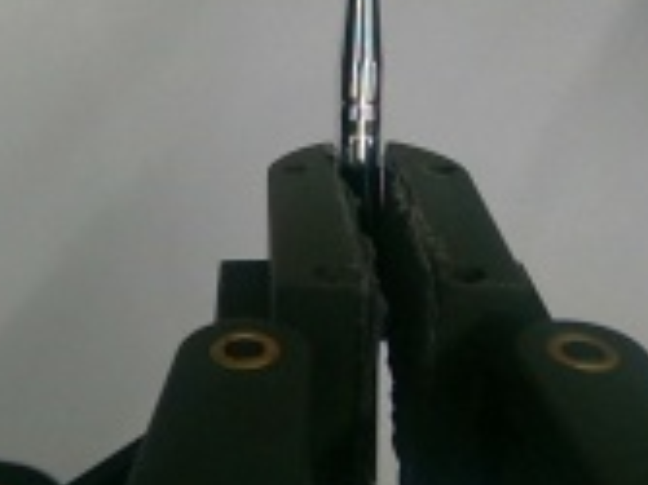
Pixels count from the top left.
[INFO] camera depth of pixel (x=258, y=230): 19.8 cm
[INFO] pixel (x=455, y=44) distance to camera: 22.0 cm
[INFO] closer to viewer pixel (x=646, y=467) vs pixel (x=145, y=316): Pixel (x=646, y=467)
[INFO] depth of pixel (x=502, y=126): 21.5 cm
[INFO] pixel (x=32, y=192) distance from viewpoint: 19.2 cm
[INFO] distance camera to pixel (x=289, y=145): 20.6 cm
